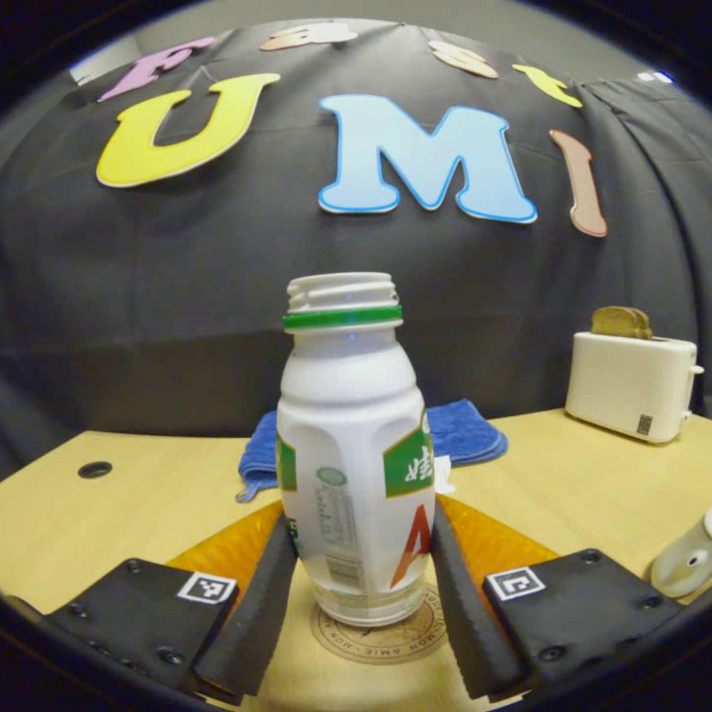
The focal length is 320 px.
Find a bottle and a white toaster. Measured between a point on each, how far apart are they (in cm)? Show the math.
Bottle: pixel (352, 426), depth ≈ 9.0 cm
White toaster: pixel (616, 362), depth ≈ 38.5 cm
Gap in the image plane ≈ 42.4 cm
Depth gap = 38.5 - 9.0 = 29.5 cm
Distance = √(gap in the image plane² + depth gap²) = √(42.4² + 29.5²) = 51.7 cm
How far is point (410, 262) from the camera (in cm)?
45.3
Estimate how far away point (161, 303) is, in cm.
40.9
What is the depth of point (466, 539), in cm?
9.7
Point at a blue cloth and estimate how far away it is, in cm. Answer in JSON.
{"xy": [467, 436], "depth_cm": 41.3}
